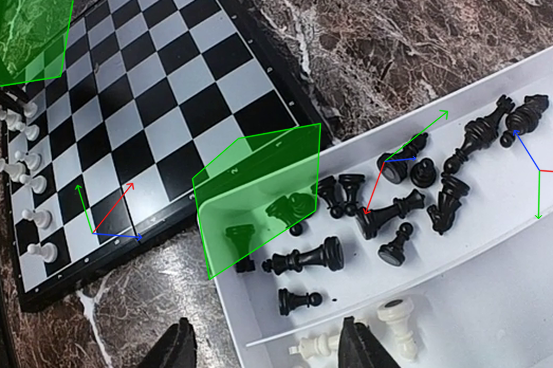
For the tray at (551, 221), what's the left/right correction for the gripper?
16.7 cm right.
